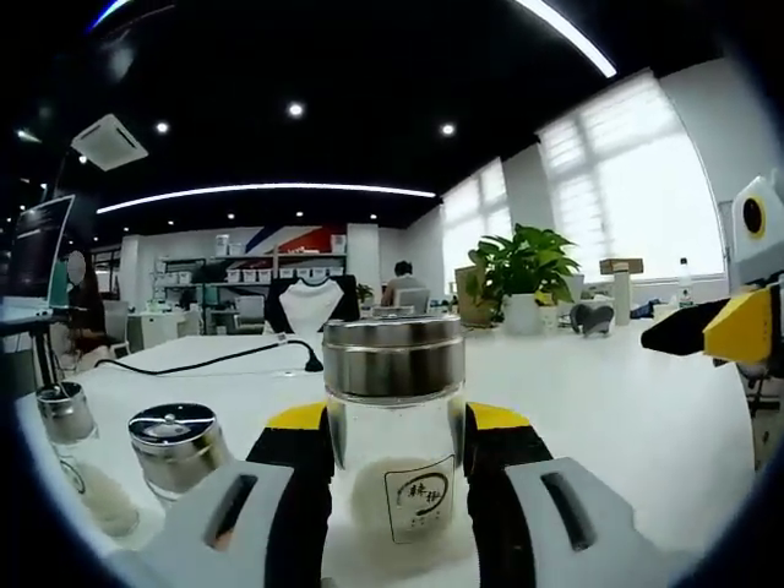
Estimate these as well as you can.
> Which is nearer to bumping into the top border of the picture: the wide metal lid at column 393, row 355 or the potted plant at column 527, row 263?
the potted plant
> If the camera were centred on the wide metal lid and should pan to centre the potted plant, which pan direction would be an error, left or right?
left
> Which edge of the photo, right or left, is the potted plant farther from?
left
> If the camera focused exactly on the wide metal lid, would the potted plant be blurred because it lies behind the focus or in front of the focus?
behind the focus
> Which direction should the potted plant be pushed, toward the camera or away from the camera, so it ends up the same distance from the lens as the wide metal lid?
toward the camera
